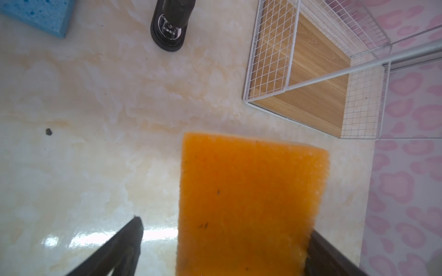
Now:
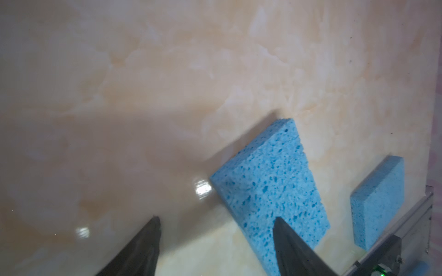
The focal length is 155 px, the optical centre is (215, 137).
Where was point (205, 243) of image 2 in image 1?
out of view
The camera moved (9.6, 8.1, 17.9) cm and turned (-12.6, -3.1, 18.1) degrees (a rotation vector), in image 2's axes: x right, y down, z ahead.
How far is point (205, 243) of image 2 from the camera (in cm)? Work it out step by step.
Same point in image 1: out of view, so can't triangulate
Depth by eye ≈ 11.5 cm
